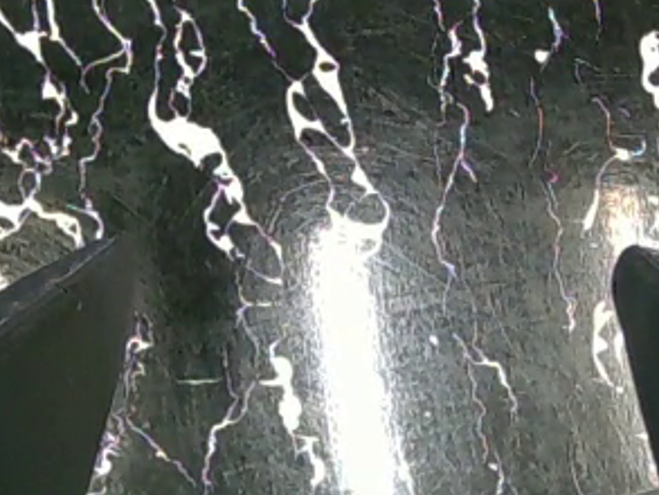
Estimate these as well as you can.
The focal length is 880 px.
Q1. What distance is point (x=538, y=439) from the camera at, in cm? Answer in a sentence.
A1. In this image, the depth of point (x=538, y=439) is roughly 37.5 centimetres.

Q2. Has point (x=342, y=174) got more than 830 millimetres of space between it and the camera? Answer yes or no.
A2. No

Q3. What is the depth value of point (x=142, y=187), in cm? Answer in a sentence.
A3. Relative to the camera, point (x=142, y=187) sits at a depth of 34.5 centimetres.

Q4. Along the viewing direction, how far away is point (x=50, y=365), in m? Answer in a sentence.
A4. The camera is separated from point (x=50, y=365) by 0.117 metres.

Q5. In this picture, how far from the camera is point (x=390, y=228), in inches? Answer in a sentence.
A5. Measured from the camera, point (x=390, y=228) is 14.3 inches away.

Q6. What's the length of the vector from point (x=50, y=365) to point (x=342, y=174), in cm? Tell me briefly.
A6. Straight-line distance, point (x=50, y=365) to point (x=342, y=174): 25.1 centimetres.

